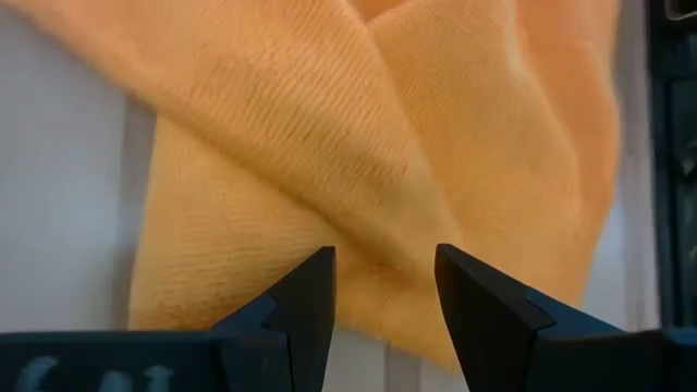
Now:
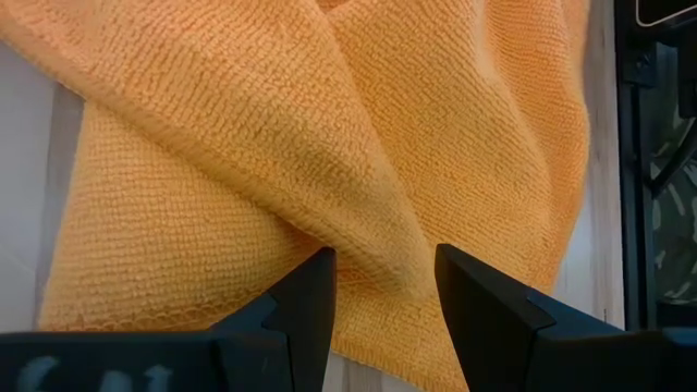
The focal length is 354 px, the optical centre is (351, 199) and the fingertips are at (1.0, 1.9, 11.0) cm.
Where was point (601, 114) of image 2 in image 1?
[634, 106]
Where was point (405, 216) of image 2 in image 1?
[439, 212]
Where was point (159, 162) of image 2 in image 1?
[222, 167]
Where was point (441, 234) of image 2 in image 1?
[475, 229]
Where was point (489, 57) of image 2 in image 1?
[521, 55]
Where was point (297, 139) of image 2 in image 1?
[342, 143]
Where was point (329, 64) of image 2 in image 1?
[370, 71]
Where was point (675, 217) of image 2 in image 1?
out of view
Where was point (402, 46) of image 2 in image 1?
[439, 50]
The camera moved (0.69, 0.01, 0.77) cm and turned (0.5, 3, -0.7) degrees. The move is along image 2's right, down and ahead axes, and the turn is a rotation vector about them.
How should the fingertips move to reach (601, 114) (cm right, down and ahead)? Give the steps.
Match in image 1: (634, 106)
Lens distortion: small
With the camera's turn undone = (634, 106) rotated by (-0.5, -3, 0.7) degrees = (605, 116)
Shift in x = 605 - 601 = 4 px, too small to triangulate
Depth by eye ≈ 17.1 cm
Right of the camera ≈ 12.2 cm
Down from the camera ≈ -4.2 cm
Offset = (right, down, depth) - fingertips = (12.2, -4.2, 17.1) - (1.0, 1.9, 11.0) = (11.2, -6.1, 6.1) cm
Between the fingers? no
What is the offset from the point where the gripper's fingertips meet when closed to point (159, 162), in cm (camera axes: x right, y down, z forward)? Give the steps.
Match in image 1: (222, 167)
Lens distortion: small
With the camera's turn undone = (222, 167) rotated by (-0.5, -3, 0.7) degrees = (201, 168)
Shift in x = 201 - 159 = 42 px
Pixels from centre = 201 - 351 = -150 px
Depth = (focal length × move right - pixels from centre × move ahead) / shift = (354 × 0.69 - (-150) × 0.77) / 42 = (244.26 - (-115.5)) / 42 = 359.76 / 42 = 8.6 cm
Right of the camera = (x - centre x) × depth / focal length = (159 - 351) × 8.6 / 354 = -4.7 cm
Down from the camera = (y - centre y) × depth / focal length = (162 - 199) × 8.6 / 354 = -0.9 cm
Offset = (right, down, depth) - fingertips = (-4.7, -0.9, 8.6) - (1.0, 1.9, 11.0) = (-5.7, -2.8, -2.4) cm
Between the fingers? no
